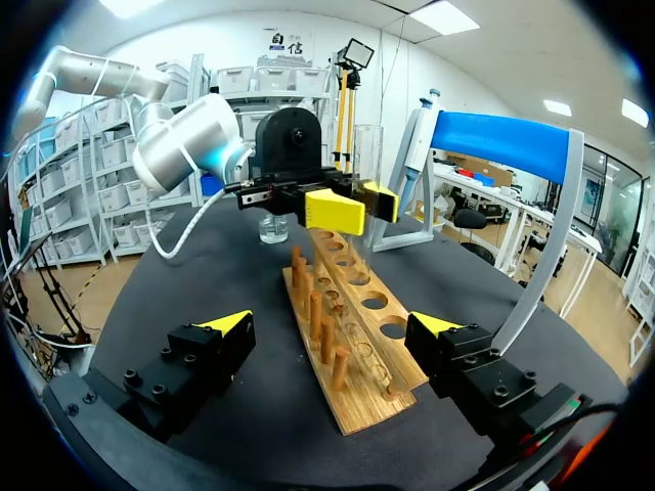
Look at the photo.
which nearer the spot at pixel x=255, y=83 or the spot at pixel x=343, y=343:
the spot at pixel x=343, y=343
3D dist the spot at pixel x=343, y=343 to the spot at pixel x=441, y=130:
13 inches
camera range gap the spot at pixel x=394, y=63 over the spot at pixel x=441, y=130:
69 inches
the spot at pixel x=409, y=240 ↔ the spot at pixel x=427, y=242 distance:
2 inches
